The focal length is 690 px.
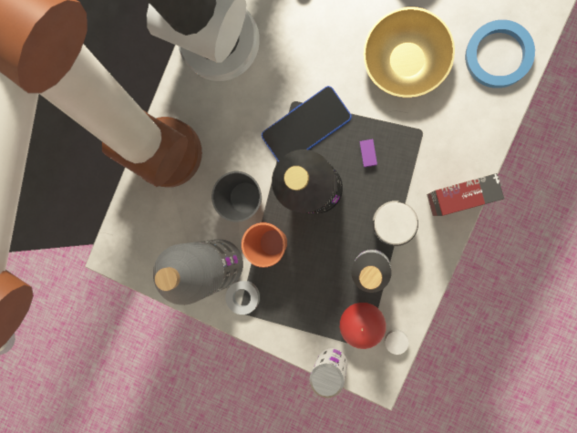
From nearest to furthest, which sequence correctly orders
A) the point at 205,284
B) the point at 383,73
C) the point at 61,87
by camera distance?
the point at 61,87
the point at 205,284
the point at 383,73

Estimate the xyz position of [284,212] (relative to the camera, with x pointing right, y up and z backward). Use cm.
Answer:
(-0.6, 0.6, -120.1)

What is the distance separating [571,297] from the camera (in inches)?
73.74

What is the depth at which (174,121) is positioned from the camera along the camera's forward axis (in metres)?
1.194

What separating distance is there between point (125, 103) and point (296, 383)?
4.209ft

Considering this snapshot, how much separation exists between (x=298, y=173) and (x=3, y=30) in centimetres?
41.5

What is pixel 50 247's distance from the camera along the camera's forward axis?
132.1 cm

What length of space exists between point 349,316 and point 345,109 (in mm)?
348

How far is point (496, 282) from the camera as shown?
1.897 m

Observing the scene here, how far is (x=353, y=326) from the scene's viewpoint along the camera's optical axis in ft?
3.668

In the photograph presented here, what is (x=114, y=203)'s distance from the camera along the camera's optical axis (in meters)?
1.244

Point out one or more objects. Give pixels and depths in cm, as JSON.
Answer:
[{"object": "block", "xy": [368, 153], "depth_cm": 116.4}, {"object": "cylinder", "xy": [396, 342], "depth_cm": 115.7}, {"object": "jar", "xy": [395, 223], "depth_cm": 106.0}]

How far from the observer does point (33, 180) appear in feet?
3.770

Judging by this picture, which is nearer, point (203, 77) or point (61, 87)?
point (61, 87)

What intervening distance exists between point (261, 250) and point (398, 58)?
1.310 feet

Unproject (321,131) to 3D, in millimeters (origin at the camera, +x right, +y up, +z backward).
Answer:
(56, 145, -1185)

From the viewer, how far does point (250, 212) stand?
119.0 cm
